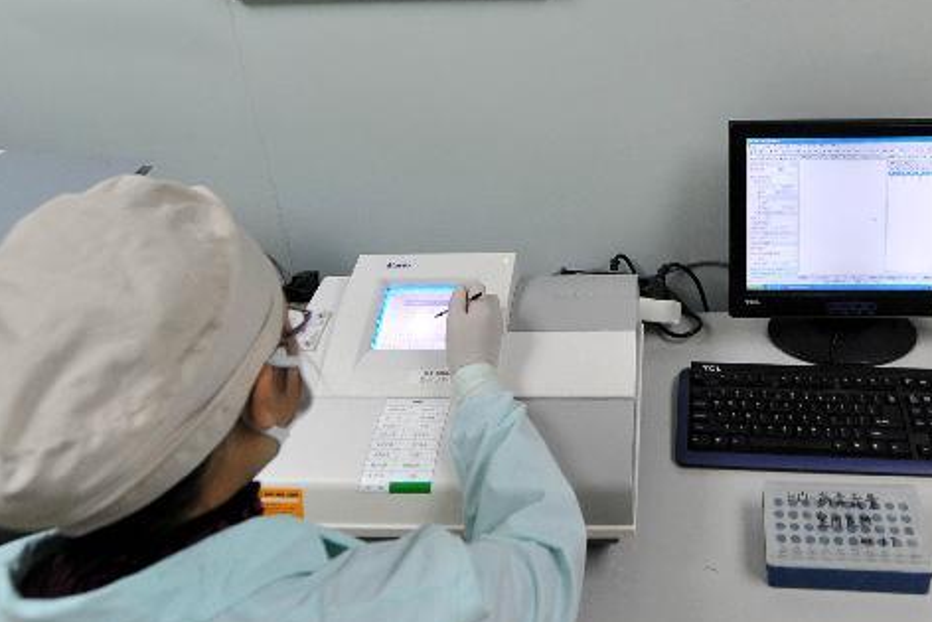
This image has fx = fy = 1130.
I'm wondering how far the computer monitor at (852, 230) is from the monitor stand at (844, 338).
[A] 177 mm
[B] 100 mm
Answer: [A]
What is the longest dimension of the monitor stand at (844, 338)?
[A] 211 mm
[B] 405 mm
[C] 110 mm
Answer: [A]
